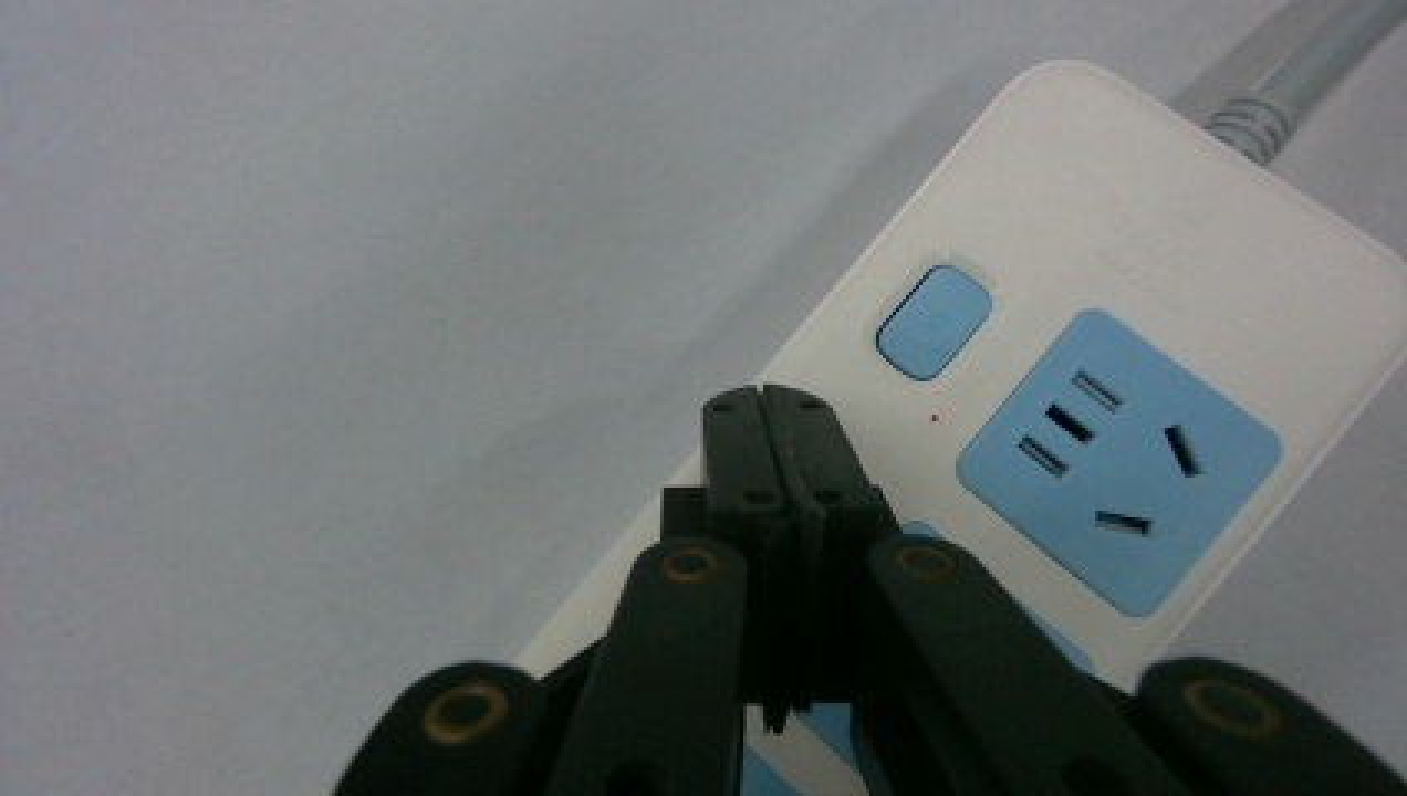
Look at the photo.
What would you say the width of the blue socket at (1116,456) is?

Approximately 3.4cm

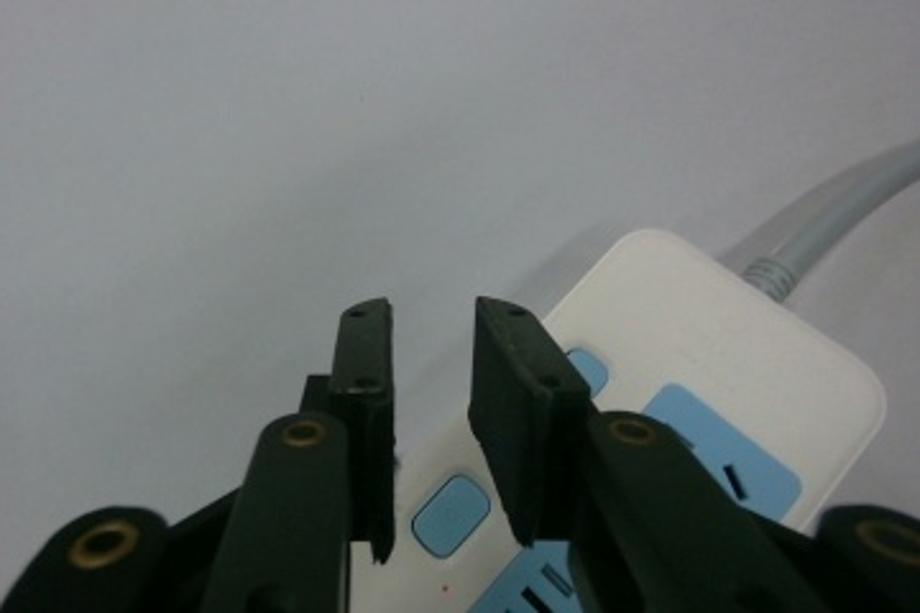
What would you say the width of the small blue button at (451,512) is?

Approximately 1.2cm

